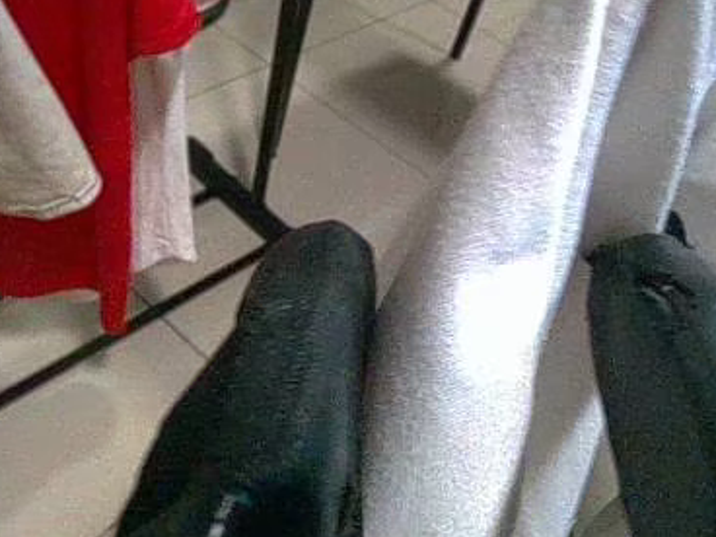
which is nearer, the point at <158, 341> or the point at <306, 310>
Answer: the point at <306, 310>
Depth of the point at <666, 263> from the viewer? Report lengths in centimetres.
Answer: 7.9 centimetres
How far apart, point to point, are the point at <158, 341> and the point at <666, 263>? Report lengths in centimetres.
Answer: 101.1 centimetres
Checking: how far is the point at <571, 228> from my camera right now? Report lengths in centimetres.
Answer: 8.8 centimetres
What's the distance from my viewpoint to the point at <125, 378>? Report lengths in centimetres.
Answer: 100.1 centimetres
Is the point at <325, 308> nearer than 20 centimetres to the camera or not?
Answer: yes
